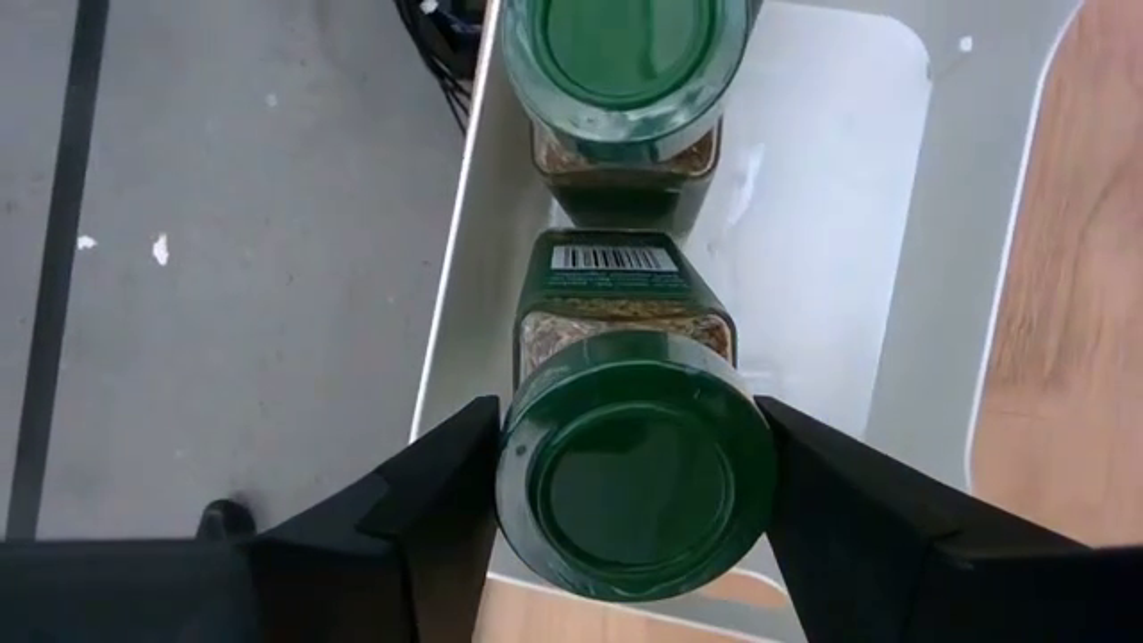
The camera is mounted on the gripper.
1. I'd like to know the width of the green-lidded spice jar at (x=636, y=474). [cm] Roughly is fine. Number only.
4
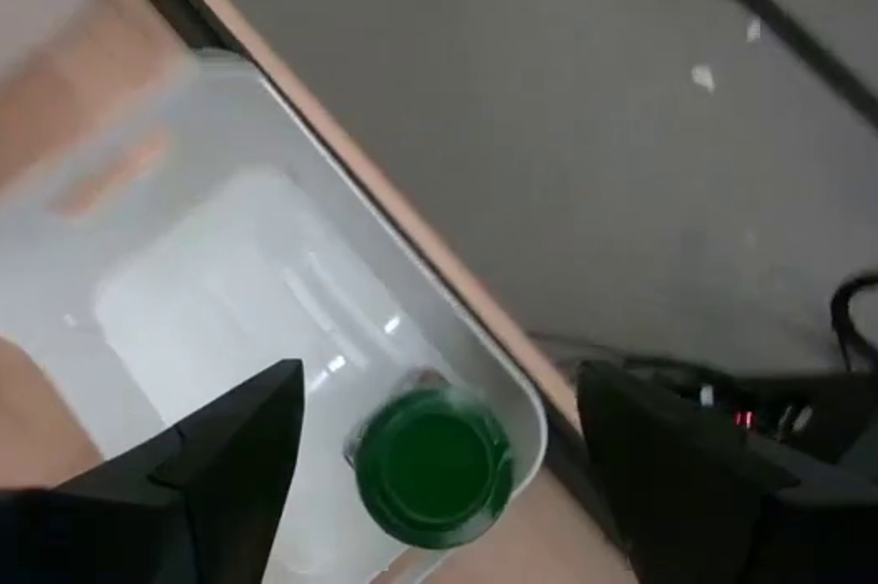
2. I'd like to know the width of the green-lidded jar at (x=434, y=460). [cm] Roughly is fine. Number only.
4
